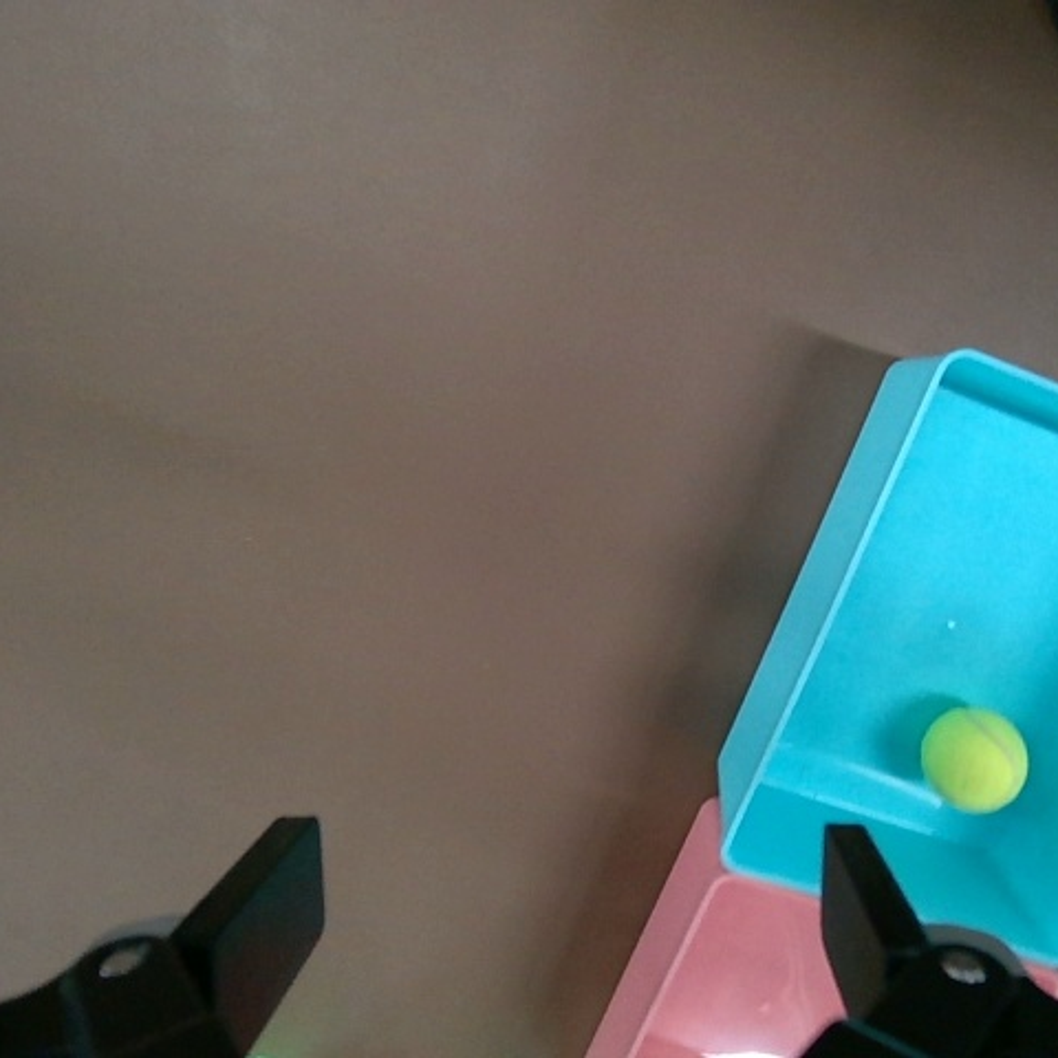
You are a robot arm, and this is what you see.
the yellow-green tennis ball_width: 0.063 metres
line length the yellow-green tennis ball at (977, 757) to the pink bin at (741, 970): 0.236 metres
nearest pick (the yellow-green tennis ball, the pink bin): the yellow-green tennis ball
